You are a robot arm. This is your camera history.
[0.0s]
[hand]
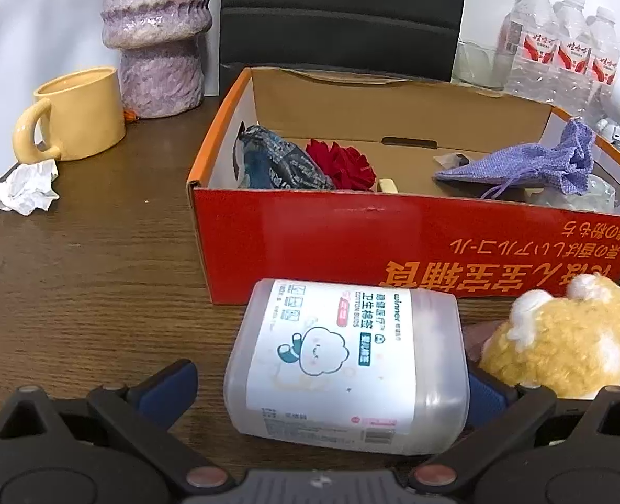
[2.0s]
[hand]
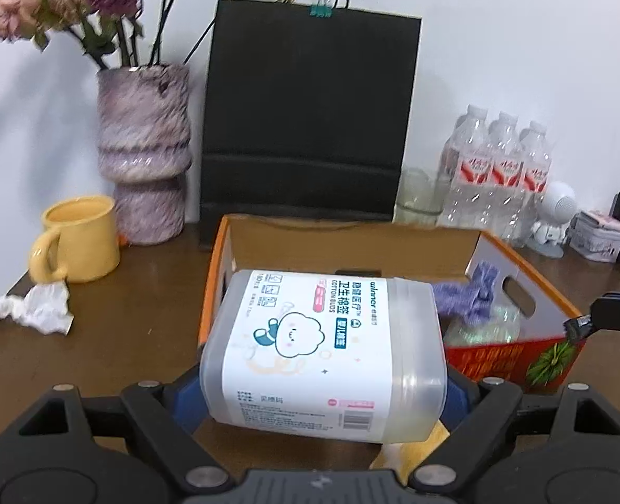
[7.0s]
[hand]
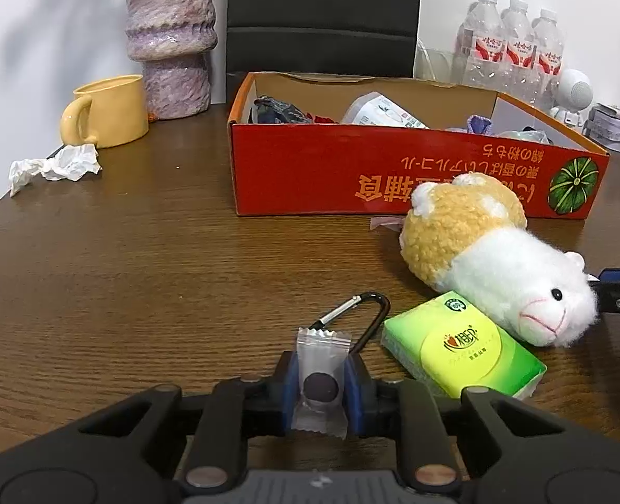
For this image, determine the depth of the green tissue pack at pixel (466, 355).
15.5 centimeters

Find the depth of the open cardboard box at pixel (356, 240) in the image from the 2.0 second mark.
46.7 centimeters

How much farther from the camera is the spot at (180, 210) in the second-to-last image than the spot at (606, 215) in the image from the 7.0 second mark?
21.5 centimeters

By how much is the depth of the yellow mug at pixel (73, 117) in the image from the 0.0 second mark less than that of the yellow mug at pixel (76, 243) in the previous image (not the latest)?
7.5 centimeters

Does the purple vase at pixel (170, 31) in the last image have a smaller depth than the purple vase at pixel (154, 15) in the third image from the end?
nope

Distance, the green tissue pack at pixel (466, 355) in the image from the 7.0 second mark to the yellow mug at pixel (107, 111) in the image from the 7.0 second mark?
45.6 centimeters

